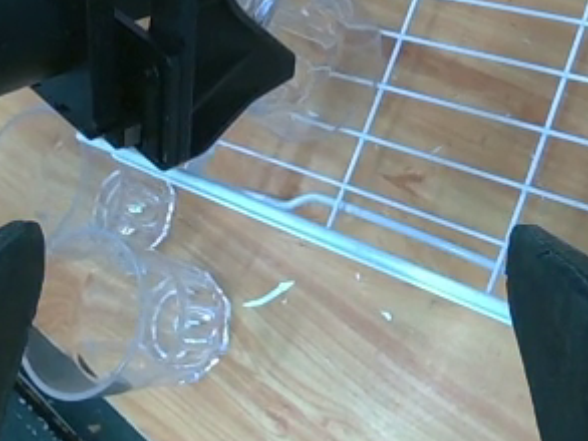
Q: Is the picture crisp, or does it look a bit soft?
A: A bit soft
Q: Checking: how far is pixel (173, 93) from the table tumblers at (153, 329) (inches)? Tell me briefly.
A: Just about 7.8 inches.
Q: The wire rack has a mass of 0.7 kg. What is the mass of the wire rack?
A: 0.7 kg
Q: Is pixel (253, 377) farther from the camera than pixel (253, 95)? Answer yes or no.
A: yes
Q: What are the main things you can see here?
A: Clear tumblers, a white wire rack, black gripper parts, a wooden surface
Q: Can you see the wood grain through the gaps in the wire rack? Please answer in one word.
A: Yes
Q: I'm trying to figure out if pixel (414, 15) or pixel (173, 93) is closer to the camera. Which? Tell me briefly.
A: Pretty sure it's pixel (173, 93).
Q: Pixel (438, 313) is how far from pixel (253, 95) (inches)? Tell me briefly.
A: Looks like 6.0 inches.
